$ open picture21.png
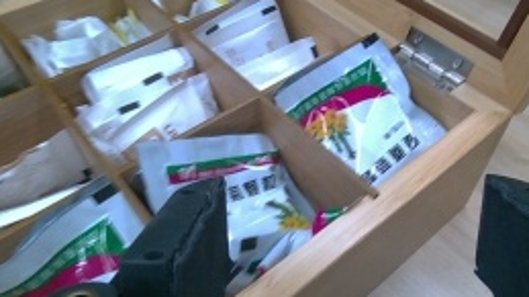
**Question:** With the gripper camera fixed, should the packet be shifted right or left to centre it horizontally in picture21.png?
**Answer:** right

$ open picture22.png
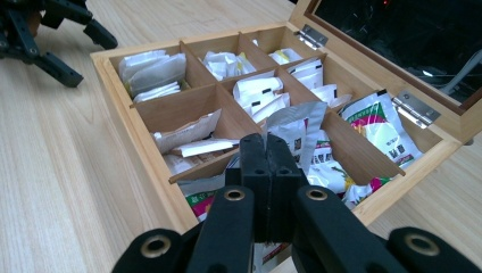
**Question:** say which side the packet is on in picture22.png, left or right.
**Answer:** right

